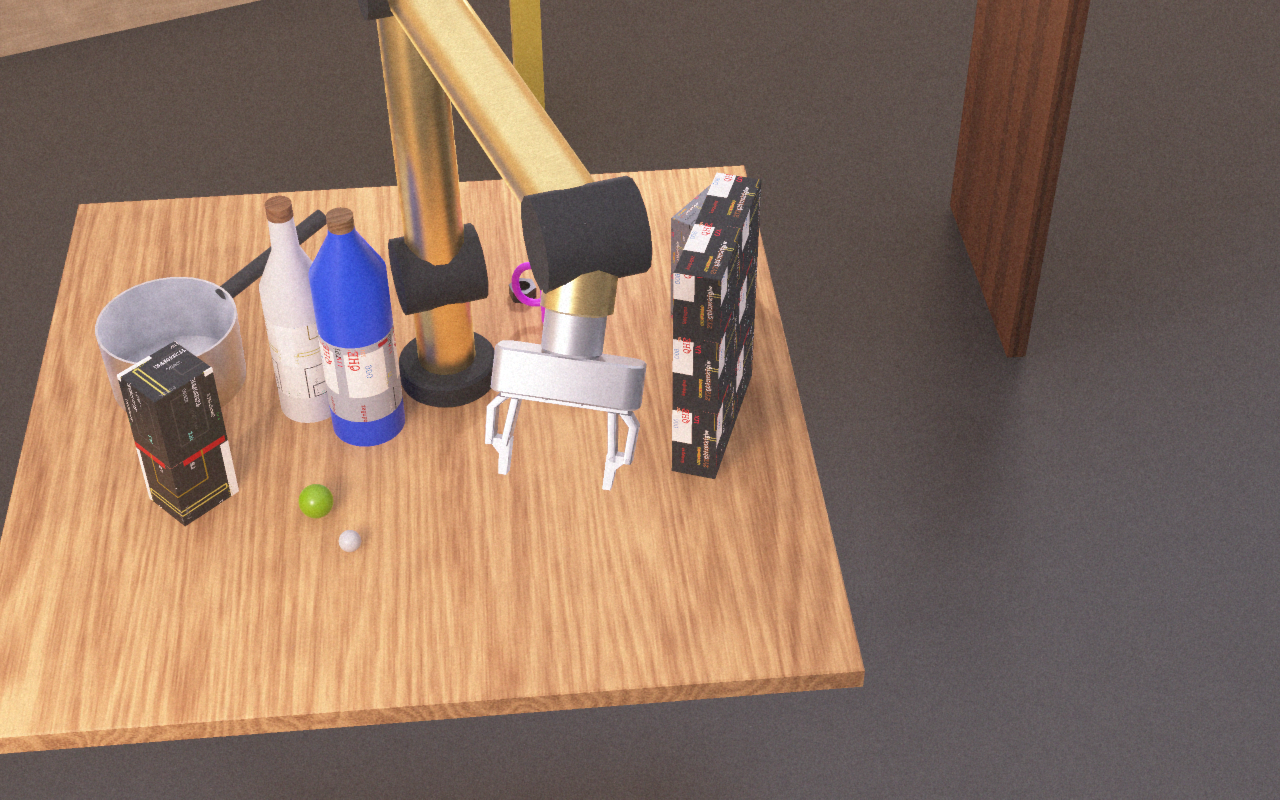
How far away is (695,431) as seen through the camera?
208.1 cm

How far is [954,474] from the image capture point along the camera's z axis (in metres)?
3.165

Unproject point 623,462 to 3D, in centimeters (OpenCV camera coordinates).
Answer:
(-1.6, 5.9, 170.0)

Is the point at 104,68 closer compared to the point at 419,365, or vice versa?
the point at 419,365

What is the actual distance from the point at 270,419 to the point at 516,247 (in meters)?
0.446

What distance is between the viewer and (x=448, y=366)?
7.232 ft

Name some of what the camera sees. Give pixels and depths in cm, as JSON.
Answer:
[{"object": "box", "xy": [179, 432], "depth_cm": 199.2}, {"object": "pot", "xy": [184, 321], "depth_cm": 230.4}]

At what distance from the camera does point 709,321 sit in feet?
6.451

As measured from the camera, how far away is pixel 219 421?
2033 millimetres

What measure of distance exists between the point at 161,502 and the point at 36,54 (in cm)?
248.2

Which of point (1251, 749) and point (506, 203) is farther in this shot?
point (1251, 749)

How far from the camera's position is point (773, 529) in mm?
2064

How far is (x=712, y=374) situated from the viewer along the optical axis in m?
2.016

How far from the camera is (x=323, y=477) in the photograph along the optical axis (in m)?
2.130

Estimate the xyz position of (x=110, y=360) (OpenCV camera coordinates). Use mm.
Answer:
(-634, -47, 2160)

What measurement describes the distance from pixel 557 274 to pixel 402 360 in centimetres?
64.0

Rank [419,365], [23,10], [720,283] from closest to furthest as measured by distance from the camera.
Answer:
[720,283], [419,365], [23,10]

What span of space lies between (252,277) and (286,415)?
0.618ft
